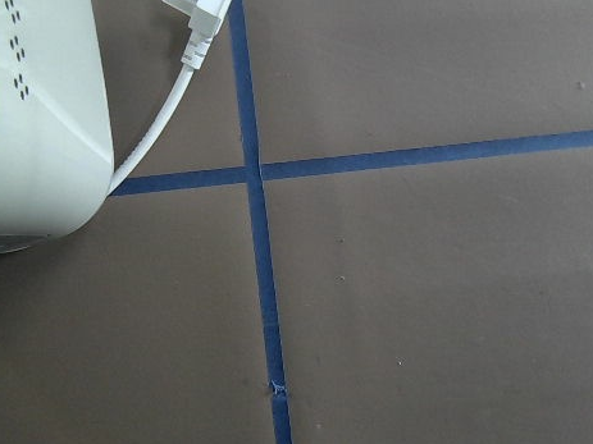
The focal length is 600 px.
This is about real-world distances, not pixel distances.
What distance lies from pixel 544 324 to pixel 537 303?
0.045ft

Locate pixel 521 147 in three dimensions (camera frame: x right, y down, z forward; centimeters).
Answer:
(13.9, -4.6, 36.9)

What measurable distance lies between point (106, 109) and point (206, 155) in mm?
62

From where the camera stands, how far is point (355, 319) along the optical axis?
363 millimetres

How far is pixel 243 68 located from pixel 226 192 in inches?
2.95

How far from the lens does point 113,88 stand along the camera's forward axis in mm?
357

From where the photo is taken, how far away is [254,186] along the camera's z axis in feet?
1.182

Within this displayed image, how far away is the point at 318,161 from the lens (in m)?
0.363

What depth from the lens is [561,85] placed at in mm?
370

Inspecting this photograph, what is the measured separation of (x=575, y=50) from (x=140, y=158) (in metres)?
0.273

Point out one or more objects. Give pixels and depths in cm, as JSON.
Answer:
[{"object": "loose white plug", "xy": [201, 3], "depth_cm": 33.1}]

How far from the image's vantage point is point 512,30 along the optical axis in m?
0.369

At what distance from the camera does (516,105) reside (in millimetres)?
369

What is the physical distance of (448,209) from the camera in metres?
0.366

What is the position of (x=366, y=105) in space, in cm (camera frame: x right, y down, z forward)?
(4.3, -7.0, 36.4)
